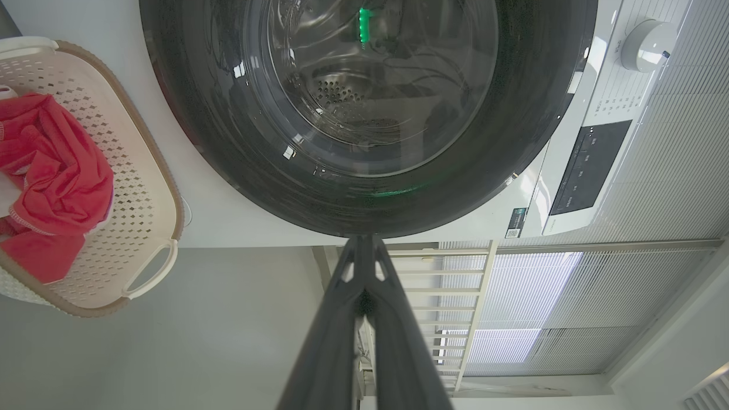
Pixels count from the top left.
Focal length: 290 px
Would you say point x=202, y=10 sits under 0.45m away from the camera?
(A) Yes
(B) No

(A) Yes

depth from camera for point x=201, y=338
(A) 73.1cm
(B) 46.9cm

(A) 73.1cm

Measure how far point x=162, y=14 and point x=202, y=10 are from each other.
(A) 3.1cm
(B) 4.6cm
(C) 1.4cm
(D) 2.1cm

(B) 4.6cm

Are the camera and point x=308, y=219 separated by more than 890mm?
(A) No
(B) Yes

(A) No

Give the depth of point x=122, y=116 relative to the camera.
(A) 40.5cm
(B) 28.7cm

(A) 40.5cm

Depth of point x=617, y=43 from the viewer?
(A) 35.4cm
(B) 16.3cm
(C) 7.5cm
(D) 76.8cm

(A) 35.4cm

